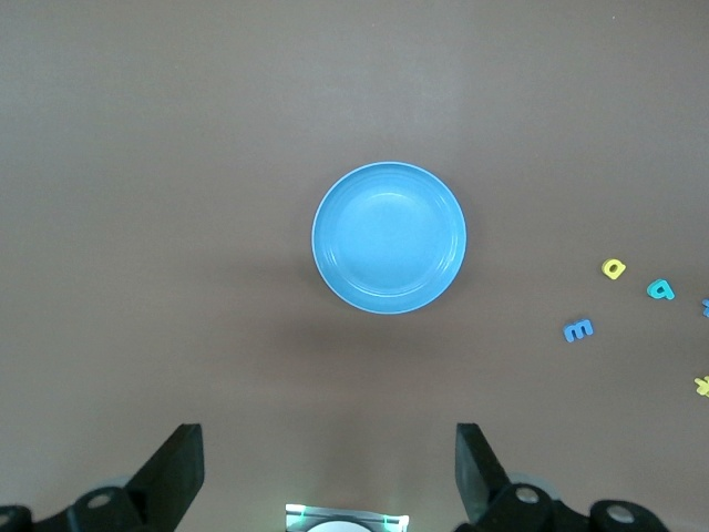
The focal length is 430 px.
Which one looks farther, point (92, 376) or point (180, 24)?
point (92, 376)

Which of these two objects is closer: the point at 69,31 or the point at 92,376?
the point at 69,31

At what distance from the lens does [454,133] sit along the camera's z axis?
0.543 m

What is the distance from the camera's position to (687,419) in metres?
0.625

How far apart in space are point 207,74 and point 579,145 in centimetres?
47.8

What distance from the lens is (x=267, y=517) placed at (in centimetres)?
68.1

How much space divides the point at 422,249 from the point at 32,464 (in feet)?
2.247

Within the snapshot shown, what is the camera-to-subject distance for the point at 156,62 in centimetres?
53.1

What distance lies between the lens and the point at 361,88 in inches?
20.98

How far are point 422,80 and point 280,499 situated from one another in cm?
64.5

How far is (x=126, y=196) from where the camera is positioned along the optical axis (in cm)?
57.0

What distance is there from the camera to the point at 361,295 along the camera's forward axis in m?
0.578

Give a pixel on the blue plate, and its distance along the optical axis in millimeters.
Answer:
(389, 238), 568 millimeters

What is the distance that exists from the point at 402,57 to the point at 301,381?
17.96 inches

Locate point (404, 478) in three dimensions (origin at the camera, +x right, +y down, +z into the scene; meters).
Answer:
(0.072, 0.319, 0.658)

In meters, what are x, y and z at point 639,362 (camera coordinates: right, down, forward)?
(0.402, 0.131, 0.607)

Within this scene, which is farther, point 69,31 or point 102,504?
point 69,31

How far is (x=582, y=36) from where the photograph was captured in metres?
0.514
